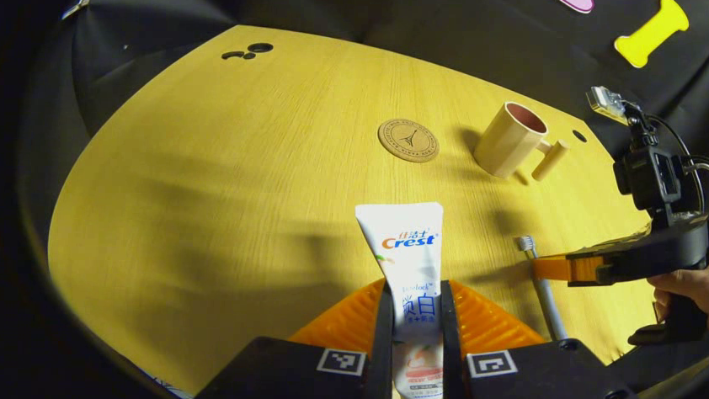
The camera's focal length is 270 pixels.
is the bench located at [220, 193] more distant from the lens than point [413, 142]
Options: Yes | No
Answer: No
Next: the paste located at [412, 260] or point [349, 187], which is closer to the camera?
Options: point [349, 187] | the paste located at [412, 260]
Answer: the paste located at [412, 260]
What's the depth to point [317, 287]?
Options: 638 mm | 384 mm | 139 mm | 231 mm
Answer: 231 mm
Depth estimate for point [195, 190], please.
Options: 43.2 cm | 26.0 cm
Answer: 26.0 cm
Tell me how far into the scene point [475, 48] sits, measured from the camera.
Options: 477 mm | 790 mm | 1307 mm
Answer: 477 mm
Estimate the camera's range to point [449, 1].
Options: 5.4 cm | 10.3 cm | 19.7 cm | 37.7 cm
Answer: 37.7 cm
